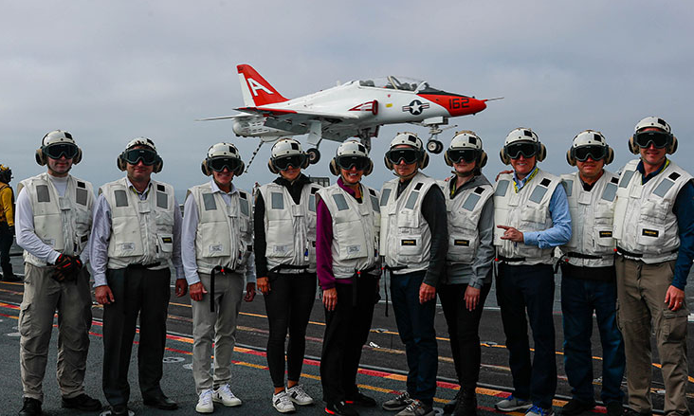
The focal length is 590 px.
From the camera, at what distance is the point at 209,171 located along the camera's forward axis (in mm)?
5327

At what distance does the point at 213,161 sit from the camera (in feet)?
17.0

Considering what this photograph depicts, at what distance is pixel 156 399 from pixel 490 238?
319 cm

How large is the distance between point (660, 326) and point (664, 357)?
252 millimetres

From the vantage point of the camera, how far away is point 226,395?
5244 millimetres

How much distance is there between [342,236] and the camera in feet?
16.1

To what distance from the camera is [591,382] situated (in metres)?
4.91

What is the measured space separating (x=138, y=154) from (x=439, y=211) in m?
2.58

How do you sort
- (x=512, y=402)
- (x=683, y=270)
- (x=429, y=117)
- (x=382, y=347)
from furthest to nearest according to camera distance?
(x=429, y=117) > (x=382, y=347) > (x=512, y=402) > (x=683, y=270)

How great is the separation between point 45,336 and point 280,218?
2210 millimetres

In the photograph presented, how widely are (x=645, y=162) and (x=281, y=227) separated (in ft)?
9.77

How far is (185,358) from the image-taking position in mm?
6849

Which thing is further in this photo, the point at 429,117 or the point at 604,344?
the point at 429,117

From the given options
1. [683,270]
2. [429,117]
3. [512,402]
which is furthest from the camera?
[429,117]

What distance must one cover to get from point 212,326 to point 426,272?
1.97m

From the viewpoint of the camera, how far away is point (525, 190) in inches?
188

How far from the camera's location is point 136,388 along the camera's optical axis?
5.81 metres

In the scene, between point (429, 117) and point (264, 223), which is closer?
point (264, 223)

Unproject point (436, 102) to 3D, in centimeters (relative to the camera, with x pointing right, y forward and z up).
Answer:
(447, 2930, 525)

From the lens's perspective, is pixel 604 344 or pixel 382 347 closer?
pixel 604 344

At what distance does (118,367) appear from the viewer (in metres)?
4.95

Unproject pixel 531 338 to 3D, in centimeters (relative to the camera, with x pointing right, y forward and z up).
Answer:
(243, 771, -172)

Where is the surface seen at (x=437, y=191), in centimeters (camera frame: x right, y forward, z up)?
(74, 478, 13)
